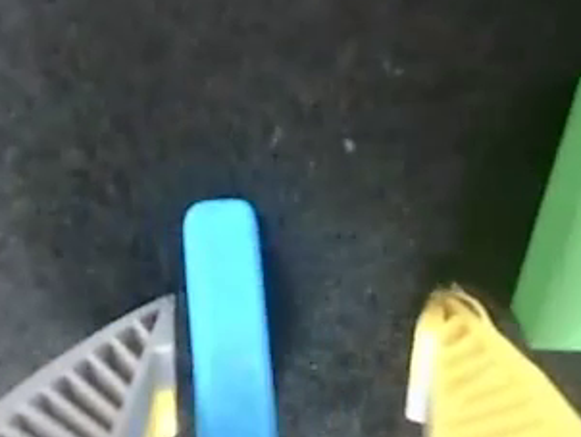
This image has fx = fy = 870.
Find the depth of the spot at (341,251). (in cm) Its depth is about 10.9 centimeters.
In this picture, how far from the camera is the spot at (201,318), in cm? It's roughly 10.5 centimeters from the lens.
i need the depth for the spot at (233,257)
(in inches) About 4.1 inches from the camera.
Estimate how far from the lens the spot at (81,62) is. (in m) Estimated at 0.092 meters.
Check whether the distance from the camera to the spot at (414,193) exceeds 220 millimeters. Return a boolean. false
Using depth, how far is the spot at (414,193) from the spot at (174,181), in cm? It's about 2.9 centimeters.
